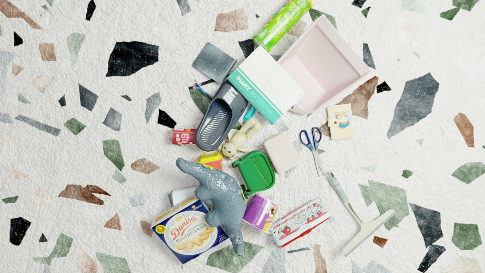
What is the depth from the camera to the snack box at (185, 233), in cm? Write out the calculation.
Edges: (172, 206), (205, 251)
Physical span across the view ≈ 17.7 cm
Span in pixels = √((205 - 172)² + (251 - 206)²) = 56 px
Focal length ≈ 350 px
Depth = focal length × physical span / span in pixels = 350 × 17.7 / 56 = 110.6 cm
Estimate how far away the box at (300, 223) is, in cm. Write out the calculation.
Edges: (273, 239), (326, 206)
Physical span across the view ≈ 20.2 cm
Span in pixels = √((326 - 273)² + (239 - 206)²) = 62 px
Depth = focal length × physical span / span in pixels = 350 × 20.2 / 62 = 114.0 cm
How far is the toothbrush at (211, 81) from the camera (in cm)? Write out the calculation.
Edges: (188, 87), (228, 76)
Physical span across the view ≈ 13.6 cm
Span in pixels = √((228 - 188)² + (87 - 76)²) = 41 px
Depth = focal length × physical span / span in pixels = 350 × 13.6 / 41 = 116.1 cm
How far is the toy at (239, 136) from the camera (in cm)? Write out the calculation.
Edges: (221, 152), (260, 125)
Physical span across the view ≈ 15.3 cm
Span in pixels = √((260 - 221)² + (152 - 125)²) = 47 px
Depth = focal length × physical span / span in pixels = 350 × 15.3 / 47 = 113.9 cm
